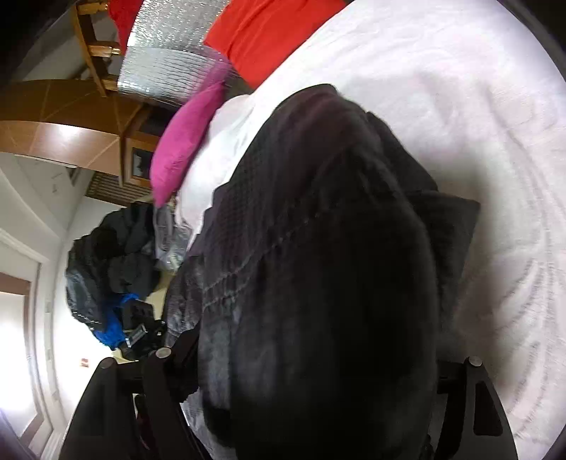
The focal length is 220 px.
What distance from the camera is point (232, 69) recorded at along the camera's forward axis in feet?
2.02

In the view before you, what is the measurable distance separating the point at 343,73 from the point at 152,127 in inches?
38.41

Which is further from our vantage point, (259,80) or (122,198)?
(122,198)

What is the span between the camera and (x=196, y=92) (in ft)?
2.32

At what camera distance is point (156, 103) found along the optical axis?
0.71 metres

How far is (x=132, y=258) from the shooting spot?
70.7 cm

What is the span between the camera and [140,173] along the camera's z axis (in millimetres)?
936

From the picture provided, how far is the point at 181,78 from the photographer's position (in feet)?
2.04

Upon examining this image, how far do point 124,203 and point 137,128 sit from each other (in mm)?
3639

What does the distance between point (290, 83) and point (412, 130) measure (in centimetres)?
26.5

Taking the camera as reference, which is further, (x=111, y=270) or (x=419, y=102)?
(x=111, y=270)

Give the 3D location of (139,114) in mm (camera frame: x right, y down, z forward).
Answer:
(-699, -630, 698)

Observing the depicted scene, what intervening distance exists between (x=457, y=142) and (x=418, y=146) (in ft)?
0.09

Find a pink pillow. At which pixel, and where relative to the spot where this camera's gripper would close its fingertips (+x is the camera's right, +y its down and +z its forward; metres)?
(188,142), offset (-0.249, -0.302, 0.325)

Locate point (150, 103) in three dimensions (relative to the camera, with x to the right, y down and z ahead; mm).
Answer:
(-647, -687, 699)

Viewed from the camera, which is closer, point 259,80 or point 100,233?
point 259,80

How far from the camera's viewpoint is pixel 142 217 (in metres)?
0.76

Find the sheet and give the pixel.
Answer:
(460, 106)

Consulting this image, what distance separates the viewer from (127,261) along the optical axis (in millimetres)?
695
